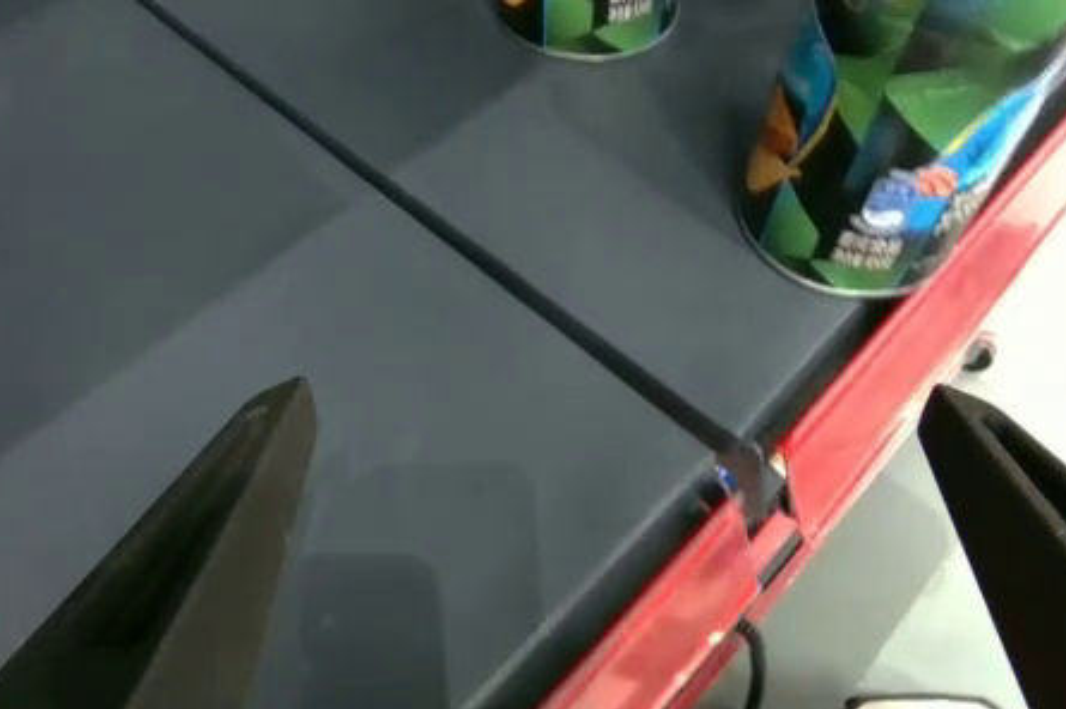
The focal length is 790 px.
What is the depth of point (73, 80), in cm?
26.5
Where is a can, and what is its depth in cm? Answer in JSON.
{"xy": [913, 75], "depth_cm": 17.3}
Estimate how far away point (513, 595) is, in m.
0.183
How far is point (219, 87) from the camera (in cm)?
26.5
